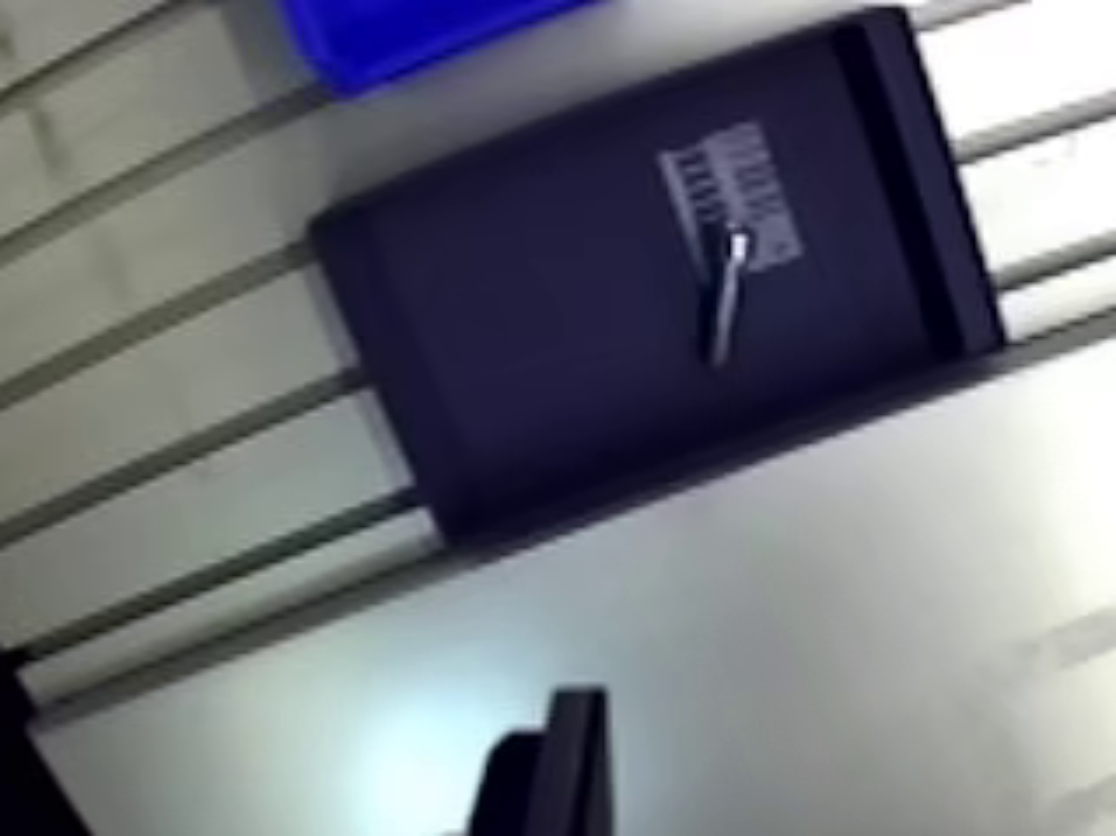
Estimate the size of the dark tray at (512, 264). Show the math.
Physical size ≈ 20.8 cm
Edges: (379, 389), (953, 176)
Size in pixels = √((953 − 379)² + (389 − 176)²) = 612 px
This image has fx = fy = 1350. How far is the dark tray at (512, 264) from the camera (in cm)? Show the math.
Distance from the camera = focal length × physical size / size in pixels = 1350 × 20.8 / 612 = 45.9 cm
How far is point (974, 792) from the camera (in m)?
0.544
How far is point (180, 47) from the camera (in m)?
0.420
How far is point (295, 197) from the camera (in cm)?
44.5
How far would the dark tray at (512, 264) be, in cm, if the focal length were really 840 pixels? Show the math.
Distance from the camera = focal length × physical size / size in pixels = 840 × 20.8 / 612 = 28.5 cm
